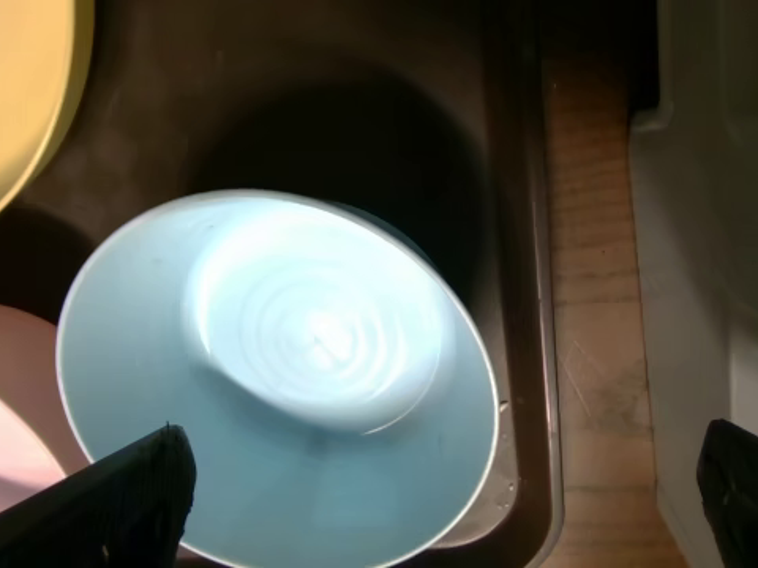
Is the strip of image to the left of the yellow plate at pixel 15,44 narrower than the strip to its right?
yes
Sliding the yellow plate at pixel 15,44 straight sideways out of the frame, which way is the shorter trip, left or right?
left
